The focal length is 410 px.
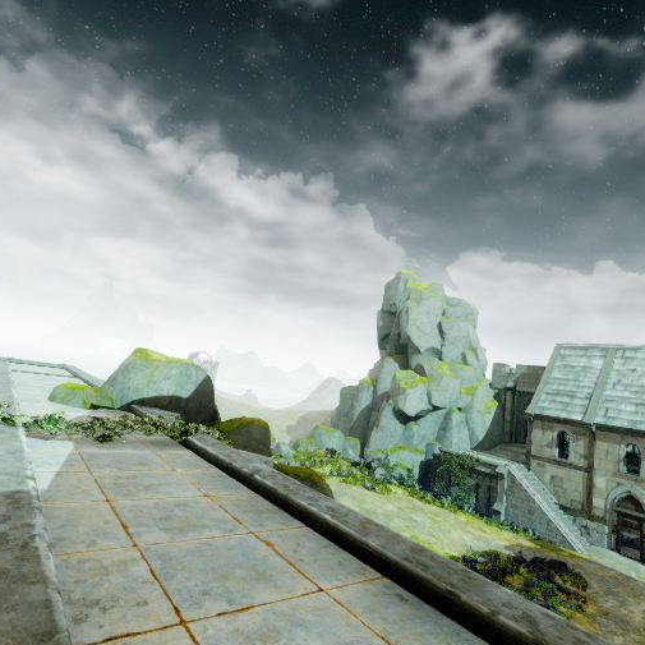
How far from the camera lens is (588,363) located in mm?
31800

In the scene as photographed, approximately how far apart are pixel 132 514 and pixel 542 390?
3344cm

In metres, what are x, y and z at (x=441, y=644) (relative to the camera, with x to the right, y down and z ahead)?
(0.91, 2.48, 3.27)

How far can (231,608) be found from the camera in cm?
325

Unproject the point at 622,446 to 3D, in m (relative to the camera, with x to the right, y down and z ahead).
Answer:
(18.92, 7.84, 26.83)

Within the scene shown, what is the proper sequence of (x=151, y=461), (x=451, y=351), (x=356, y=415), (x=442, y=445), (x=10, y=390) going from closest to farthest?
1. (x=151, y=461)
2. (x=10, y=390)
3. (x=442, y=445)
4. (x=451, y=351)
5. (x=356, y=415)

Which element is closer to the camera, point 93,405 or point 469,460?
point 93,405

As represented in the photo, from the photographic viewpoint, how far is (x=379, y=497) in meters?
26.2

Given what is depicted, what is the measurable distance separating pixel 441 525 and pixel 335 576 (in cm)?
2413

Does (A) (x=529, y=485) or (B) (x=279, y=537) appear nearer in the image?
(B) (x=279, y=537)

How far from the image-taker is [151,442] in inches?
338

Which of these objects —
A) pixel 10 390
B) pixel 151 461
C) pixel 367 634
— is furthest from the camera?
pixel 10 390

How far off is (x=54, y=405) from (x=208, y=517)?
8.70 metres

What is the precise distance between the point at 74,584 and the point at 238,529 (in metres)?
1.91

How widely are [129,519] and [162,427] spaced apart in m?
4.29

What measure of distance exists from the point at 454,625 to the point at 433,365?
35.3 m

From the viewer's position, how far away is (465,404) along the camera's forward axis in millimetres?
36784

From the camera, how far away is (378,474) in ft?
98.9

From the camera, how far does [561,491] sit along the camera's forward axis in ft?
95.1

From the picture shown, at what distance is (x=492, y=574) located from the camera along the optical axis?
18994 mm

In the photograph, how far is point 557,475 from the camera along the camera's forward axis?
29.3 metres

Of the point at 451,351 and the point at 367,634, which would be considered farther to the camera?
the point at 451,351

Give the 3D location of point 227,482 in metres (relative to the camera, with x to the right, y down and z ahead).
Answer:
(-1.53, 2.58, 6.64)
